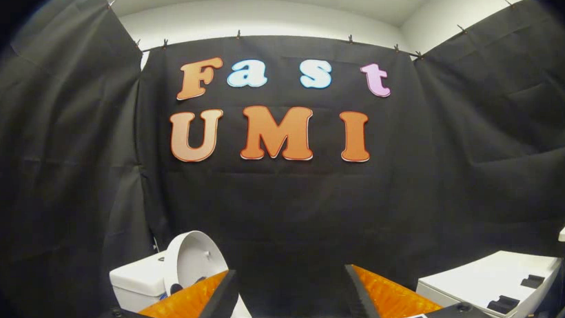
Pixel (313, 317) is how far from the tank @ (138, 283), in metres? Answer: 1.28
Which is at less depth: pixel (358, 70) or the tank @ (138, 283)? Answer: tank @ (138, 283)
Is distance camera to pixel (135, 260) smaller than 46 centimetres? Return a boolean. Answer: false
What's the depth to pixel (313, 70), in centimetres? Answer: 139
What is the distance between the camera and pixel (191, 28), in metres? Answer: 2.00
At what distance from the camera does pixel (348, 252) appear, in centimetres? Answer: 119
